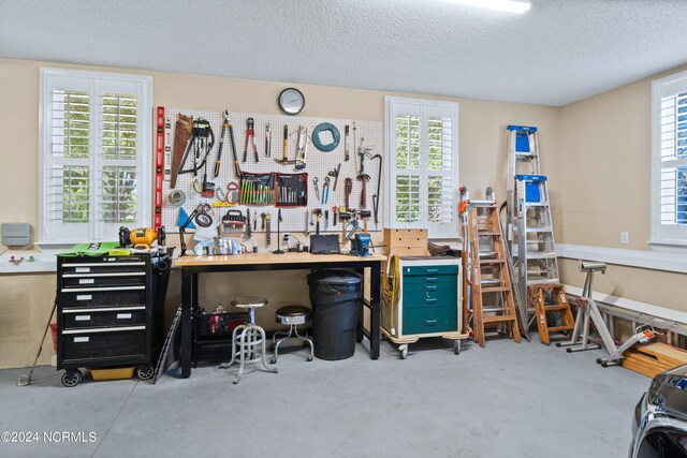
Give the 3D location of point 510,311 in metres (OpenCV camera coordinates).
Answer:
(1.89, 0.93, 4.12)

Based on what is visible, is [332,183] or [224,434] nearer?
[224,434]

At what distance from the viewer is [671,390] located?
112cm

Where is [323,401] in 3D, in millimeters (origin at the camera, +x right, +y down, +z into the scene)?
(-145, 1258, 2658)

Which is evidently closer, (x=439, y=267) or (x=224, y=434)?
(x=224, y=434)

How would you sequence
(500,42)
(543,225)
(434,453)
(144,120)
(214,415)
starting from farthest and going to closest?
1. (543,225)
2. (144,120)
3. (500,42)
4. (214,415)
5. (434,453)

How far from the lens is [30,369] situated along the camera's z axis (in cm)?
329

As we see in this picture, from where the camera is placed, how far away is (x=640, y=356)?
322 cm

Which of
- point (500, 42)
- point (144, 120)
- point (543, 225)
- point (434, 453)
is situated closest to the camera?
point (434, 453)

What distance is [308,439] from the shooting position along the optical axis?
220 cm

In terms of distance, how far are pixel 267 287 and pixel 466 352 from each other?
84.6 inches

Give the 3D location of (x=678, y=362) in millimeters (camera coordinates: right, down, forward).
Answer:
(2649, 1051, 2883)

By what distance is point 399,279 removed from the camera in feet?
11.6

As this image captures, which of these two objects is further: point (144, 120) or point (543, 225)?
point (543, 225)

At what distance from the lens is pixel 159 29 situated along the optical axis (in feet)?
9.21

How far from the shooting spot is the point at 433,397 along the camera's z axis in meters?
2.73

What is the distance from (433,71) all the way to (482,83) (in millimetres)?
687

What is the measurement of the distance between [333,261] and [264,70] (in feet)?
6.58

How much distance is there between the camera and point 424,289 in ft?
11.8

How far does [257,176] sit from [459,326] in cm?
259

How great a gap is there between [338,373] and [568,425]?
5.53 ft

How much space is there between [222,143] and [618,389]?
13.5ft

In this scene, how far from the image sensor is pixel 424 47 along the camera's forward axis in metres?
3.10
